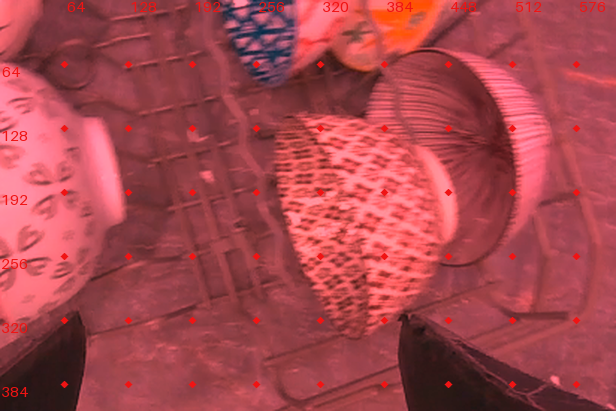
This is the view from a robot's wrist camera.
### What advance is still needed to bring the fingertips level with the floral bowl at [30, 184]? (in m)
0.07 m along the approach axis.

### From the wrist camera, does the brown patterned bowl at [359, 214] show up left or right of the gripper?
My answer: right.

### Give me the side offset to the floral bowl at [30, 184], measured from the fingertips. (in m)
Looks like 0.07 m to the left.

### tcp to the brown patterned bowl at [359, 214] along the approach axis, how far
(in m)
About 0.08 m along the axis.

